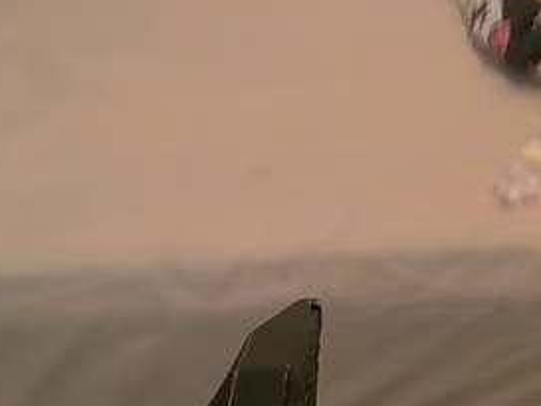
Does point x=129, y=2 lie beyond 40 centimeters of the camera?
Yes
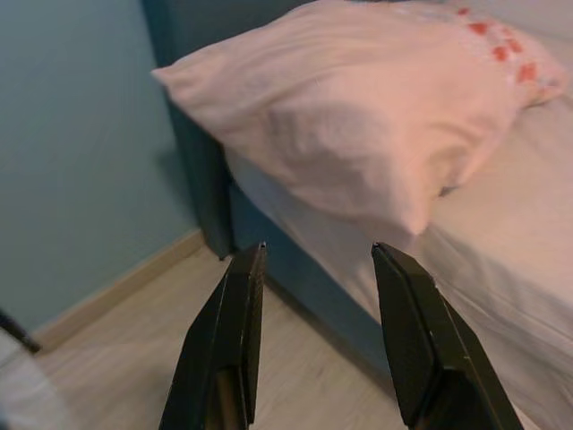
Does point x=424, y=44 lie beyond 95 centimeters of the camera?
No
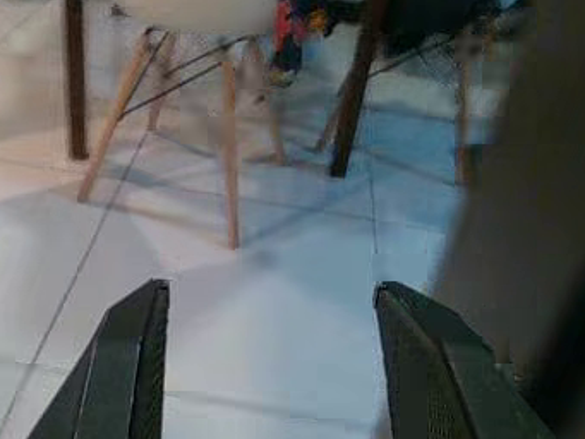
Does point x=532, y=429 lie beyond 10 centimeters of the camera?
No
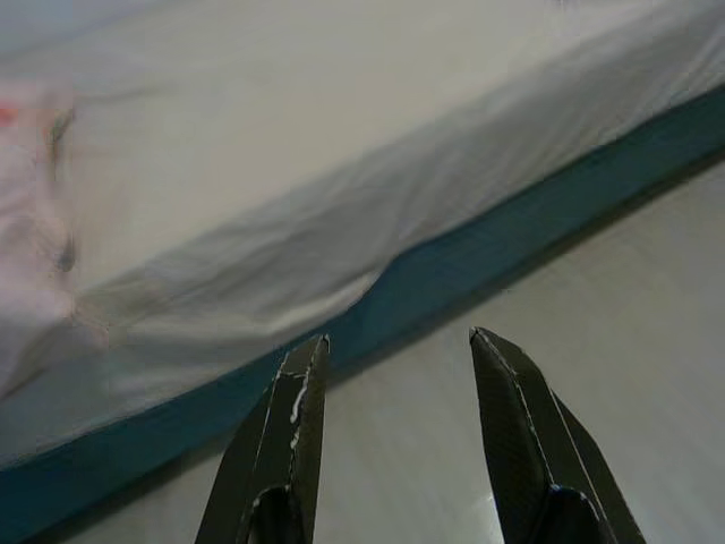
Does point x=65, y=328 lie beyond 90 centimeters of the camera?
No
